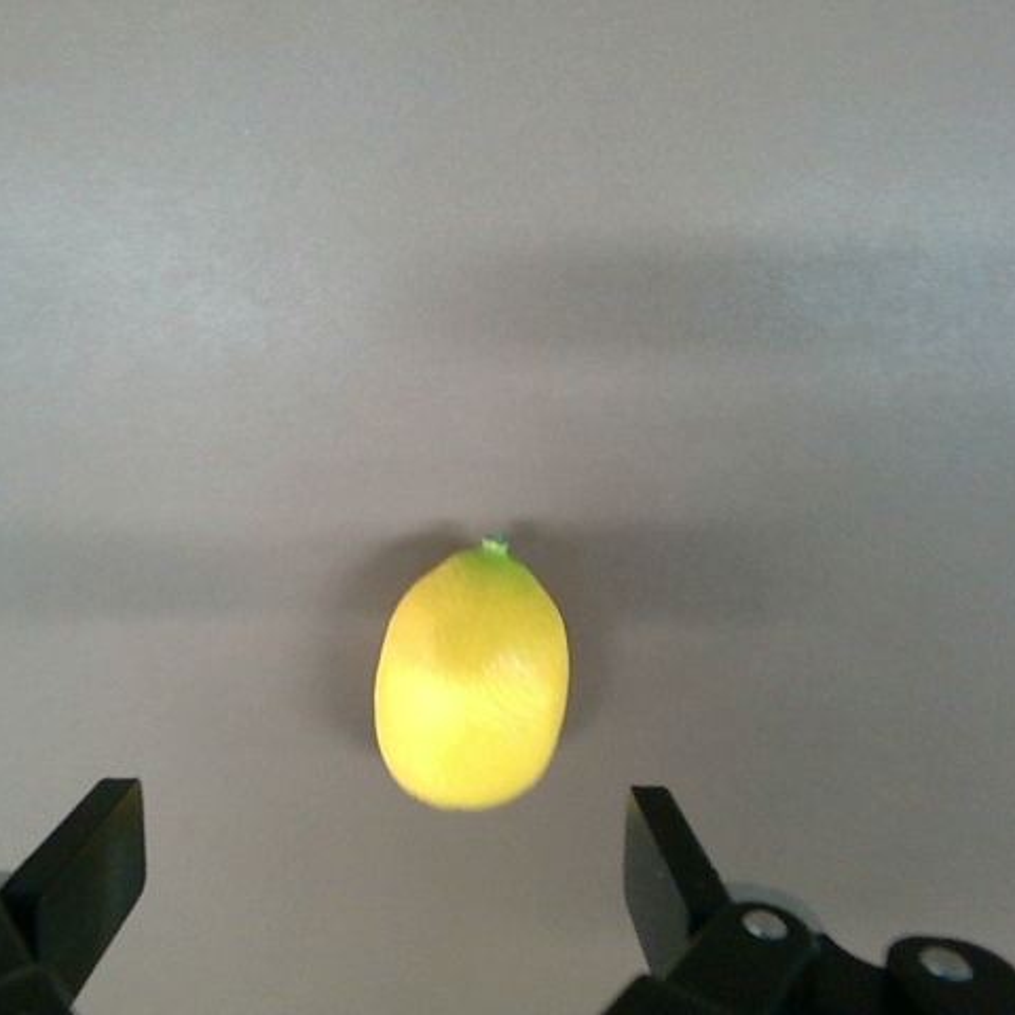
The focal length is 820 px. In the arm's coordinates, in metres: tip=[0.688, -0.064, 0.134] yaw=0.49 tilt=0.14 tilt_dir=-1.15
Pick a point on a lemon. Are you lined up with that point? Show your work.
Lemon: pixel (470, 677)
Going straight down, the gripper lands at: (407, 649)
Gap right in the image: about 0.020 m
Gap up in the image: about -0.006 m
Image right, in the arm's axes = (cos(yaw), sin(yaw)) = (cos(0.49), sin(0.49)) = (0.882, 0.471)
Image up, in the arm's axes = (-sin(yaw), cos(yaw)) = (-0.471, 0.882)
Move = gap right * image right + gap up * image up = 0.020 * (0.882, 0.471) + (-0.006) * (-0.471, 0.882) = (0.020, 0.004) m
New position = tip + move = (0.688, -0.064) + (0.020, 0.004) = (0.708, -0.060) m
Length of the move = sqrt(0.020^2 + 0.004^2) = 0.02040 m
Lined up (within 0.02 m)? 0.02040 >= 0.02, so no
